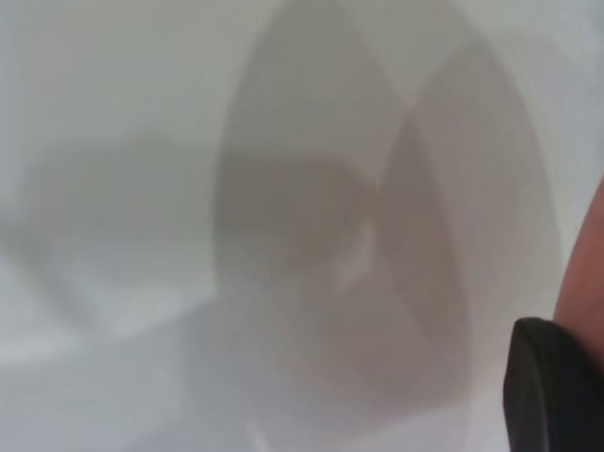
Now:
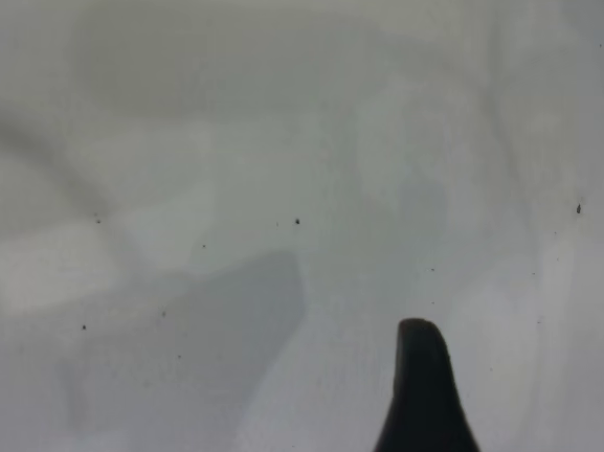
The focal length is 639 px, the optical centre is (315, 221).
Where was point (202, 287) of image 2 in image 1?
[323, 313]
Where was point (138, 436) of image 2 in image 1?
[258, 446]
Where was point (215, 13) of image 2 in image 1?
[360, 80]
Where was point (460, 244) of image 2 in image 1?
hidden
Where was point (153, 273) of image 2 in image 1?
[289, 290]
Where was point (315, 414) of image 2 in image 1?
out of view
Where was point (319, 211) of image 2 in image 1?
[416, 269]
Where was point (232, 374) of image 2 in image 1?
[336, 405]
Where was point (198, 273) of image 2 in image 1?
[322, 300]
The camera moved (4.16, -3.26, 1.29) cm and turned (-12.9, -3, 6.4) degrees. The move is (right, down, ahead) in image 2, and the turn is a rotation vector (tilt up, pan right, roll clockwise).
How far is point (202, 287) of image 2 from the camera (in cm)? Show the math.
Same point in image 1: (323, 313)
Lens distortion: small
Without the rotation = (323, 313) rotated by (12.9, 3, -6.4) degrees = (359, 165)
Parallax in x = 359 - 202 = 157 px
Pixels from centre = 359 - 315 = 44 px
Depth = (focal length * move right - pixels from centre * move ahead) / parallax = (639 * 4.16 - 44 * 1.29) / 157 = (2658.24 - 56.76) / 157 = 2601.48 / 157 = 16.6 cm
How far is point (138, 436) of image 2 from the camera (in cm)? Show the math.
Same point in image 1: (258, 446)
Lens distortion: small
Without the rotation = (258, 446) rotated by (12.9, 3, -6.4) degrees = (310, 296)
Parallax in x = 310 - 138 = 172 px
Pixels from centre = 310 - 315 = -5 px
Depth = (focal length * move right - pixels from centre * move ahead) / parallax = (639 * 4.16 - (-5) * 1.29) / 172 = (2658.24 - (-6.45)) / 172 = 2664.69 / 172 = 15.5 cm
